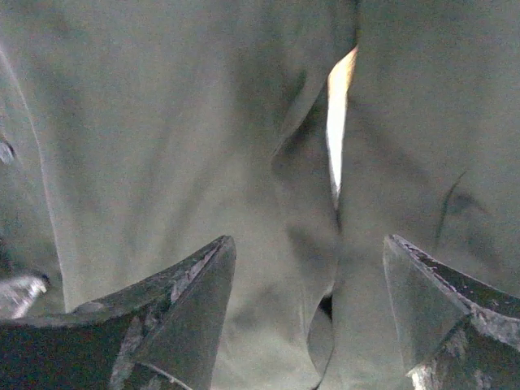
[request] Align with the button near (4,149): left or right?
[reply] left
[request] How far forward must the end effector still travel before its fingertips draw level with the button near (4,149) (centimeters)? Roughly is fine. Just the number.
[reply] 10
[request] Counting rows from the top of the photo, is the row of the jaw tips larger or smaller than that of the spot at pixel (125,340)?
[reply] smaller
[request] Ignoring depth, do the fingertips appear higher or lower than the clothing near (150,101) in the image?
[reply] lower
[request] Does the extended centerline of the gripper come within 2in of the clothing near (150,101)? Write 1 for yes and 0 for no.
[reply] 0
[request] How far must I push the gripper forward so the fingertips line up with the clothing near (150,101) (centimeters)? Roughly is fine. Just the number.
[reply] 10
